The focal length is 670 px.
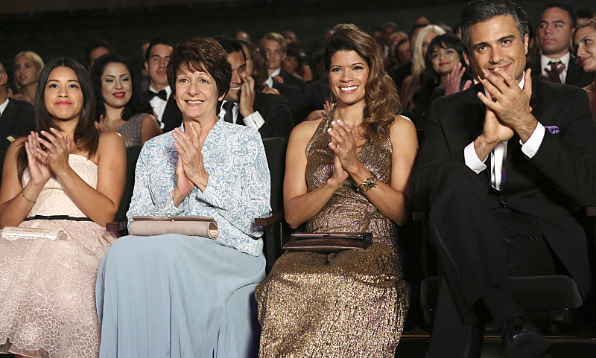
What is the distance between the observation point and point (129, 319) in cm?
254

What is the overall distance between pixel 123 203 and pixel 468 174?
181 centimetres

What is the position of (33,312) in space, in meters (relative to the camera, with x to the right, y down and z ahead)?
(-1.02, 0.52, 2.60)

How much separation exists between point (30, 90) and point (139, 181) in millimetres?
3654

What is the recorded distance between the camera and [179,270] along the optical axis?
8.39ft

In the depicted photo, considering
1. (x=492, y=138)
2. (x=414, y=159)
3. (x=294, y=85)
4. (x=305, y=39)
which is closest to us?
(x=492, y=138)

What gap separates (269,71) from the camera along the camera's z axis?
646cm

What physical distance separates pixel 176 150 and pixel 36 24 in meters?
7.54

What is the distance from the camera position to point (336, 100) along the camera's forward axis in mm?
3043

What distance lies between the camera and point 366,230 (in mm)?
2760

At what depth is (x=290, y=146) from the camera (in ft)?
9.86

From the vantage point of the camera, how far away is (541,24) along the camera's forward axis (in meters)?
5.16

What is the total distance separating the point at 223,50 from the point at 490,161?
1.34 metres

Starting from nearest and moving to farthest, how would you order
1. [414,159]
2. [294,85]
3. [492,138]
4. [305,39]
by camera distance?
[492,138] < [414,159] < [294,85] < [305,39]

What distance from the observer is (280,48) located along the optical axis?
6.62m

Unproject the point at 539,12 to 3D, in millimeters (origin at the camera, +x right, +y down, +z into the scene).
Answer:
(3018, -2084, 8383)

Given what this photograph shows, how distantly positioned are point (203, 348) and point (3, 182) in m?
1.35

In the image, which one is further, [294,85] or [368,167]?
[294,85]

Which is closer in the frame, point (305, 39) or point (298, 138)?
point (298, 138)

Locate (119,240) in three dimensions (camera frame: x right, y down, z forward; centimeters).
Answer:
(-69, 23, 258)

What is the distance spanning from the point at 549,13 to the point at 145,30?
6.03 meters

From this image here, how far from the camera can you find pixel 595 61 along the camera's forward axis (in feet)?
13.1

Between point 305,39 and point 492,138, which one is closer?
point 492,138
